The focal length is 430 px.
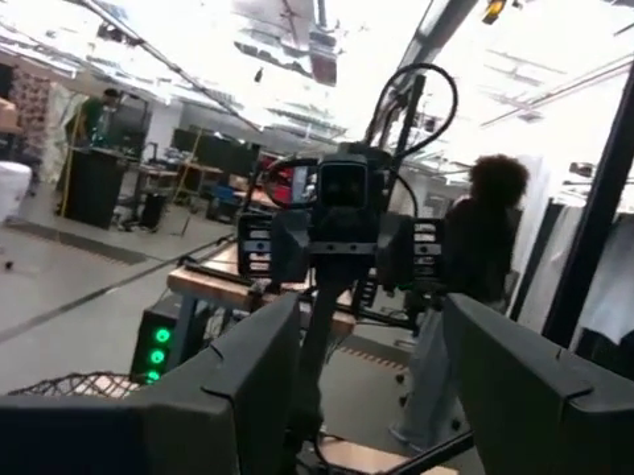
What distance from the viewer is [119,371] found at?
258.5 centimetres

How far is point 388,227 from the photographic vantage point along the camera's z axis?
365mm

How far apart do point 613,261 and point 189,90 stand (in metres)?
5.086

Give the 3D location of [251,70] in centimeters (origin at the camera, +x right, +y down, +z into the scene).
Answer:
(-82.5, -212.6, 550.1)

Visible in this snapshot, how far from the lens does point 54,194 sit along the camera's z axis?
5.387 m

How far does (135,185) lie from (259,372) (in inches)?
242.13

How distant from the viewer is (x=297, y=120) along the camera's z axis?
5.570 meters

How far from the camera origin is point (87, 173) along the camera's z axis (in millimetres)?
5418

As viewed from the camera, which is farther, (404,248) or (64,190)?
(64,190)

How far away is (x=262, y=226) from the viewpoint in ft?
1.277

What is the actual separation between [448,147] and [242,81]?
272.8cm

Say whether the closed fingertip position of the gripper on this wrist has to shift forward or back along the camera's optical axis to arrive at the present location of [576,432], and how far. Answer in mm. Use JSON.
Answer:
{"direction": "back", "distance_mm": 53}

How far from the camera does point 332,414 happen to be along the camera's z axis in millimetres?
2683

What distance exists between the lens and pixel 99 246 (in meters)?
4.865

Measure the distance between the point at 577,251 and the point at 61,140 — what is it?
5.974m

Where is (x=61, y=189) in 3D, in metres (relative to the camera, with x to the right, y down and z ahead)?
(-3.142, -0.592, 5.403)

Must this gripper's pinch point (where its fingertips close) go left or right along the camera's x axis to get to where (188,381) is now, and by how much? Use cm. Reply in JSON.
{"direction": "left", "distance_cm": 3.4}

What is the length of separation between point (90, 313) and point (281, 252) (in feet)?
11.015

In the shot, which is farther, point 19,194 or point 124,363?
point 19,194

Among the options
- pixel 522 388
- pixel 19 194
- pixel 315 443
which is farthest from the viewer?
pixel 19 194

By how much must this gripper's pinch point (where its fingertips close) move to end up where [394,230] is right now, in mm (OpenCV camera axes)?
(50, -26, 253)

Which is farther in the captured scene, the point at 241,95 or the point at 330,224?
the point at 241,95

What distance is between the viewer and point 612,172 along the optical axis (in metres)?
0.607

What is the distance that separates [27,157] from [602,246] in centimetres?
613.5

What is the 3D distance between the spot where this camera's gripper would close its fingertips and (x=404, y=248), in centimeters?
26.3

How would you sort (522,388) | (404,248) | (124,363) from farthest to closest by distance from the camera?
(124,363) > (404,248) > (522,388)

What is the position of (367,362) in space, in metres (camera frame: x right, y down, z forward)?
(0.438, 1.068, 3.630)
